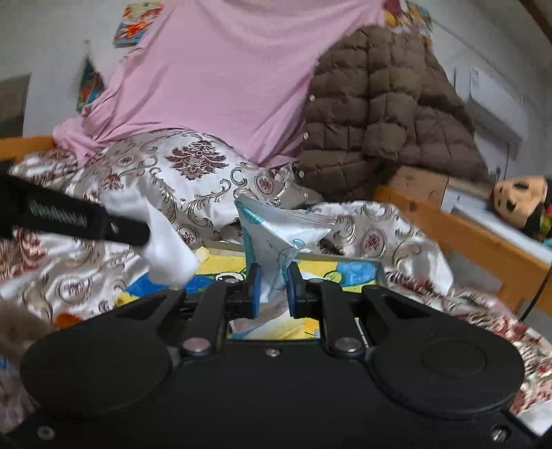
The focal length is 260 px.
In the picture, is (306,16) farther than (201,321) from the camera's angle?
Yes

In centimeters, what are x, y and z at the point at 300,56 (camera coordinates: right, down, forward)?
(7.8, -68.9, 93.1)

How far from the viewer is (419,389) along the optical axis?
4.0 cm

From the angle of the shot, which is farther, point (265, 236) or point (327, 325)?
point (265, 236)

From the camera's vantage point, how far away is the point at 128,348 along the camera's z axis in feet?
0.17

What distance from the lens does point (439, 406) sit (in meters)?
0.03

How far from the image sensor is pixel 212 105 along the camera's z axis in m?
0.90

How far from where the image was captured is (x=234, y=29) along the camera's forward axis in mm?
857

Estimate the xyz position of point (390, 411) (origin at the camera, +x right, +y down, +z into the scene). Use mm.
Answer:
(22, 38, 37)

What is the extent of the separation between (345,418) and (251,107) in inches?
40.32

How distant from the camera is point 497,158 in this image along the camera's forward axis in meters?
1.26

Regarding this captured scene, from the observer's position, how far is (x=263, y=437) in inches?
1.32

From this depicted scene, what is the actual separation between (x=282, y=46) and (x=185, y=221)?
2.814 ft

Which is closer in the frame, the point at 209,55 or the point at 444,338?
the point at 444,338

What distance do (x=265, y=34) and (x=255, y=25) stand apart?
0.212 ft

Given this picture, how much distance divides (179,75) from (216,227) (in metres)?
0.72

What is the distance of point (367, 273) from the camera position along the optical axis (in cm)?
42.2

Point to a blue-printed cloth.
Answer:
(279, 228)
